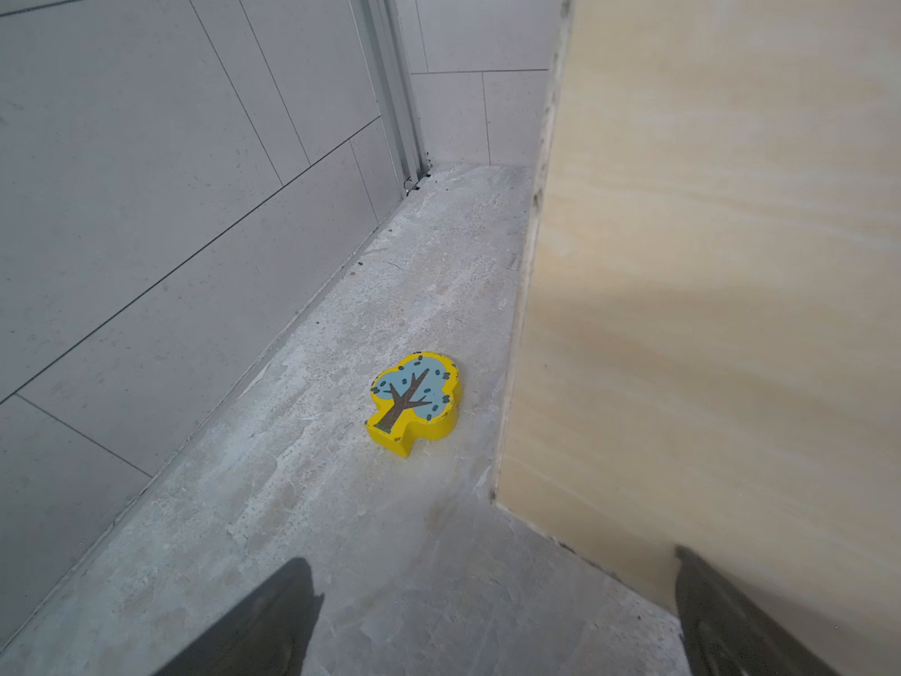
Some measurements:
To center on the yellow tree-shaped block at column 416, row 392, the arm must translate left.
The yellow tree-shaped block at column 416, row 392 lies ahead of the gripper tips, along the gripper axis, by 109 millimeters.
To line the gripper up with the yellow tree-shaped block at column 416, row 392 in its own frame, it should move 43 millimeters left and 20 millimeters down.
